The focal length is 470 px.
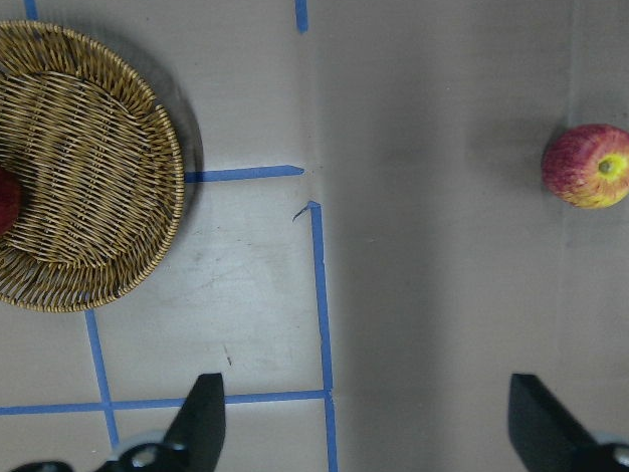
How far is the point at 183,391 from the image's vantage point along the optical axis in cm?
50.1

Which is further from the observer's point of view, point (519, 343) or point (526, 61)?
point (519, 343)

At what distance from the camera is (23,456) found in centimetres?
52.8

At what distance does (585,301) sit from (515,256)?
8.9 cm

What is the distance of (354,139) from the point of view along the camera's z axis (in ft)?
1.427

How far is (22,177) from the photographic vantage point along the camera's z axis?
17.46 inches

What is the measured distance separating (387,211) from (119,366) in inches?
12.68

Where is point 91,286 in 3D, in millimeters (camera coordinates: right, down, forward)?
(-212, 48, 451)

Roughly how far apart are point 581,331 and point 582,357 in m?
0.029

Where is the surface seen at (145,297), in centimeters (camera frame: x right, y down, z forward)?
(-17.1, 6.2, 47.8)

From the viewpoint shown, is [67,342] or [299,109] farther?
[67,342]

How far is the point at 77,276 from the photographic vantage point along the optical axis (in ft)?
1.501

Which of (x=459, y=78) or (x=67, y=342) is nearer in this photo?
(x=459, y=78)

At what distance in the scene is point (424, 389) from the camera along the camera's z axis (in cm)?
49.4

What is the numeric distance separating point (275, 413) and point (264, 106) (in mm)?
317

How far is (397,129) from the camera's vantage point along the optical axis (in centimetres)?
43.2

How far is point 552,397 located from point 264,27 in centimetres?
38.3

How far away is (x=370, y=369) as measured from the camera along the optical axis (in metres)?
0.490

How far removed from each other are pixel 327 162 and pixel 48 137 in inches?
10.10

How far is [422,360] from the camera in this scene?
19.14 inches

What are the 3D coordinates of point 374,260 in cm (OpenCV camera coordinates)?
(5.9, 2.4, 46.2)
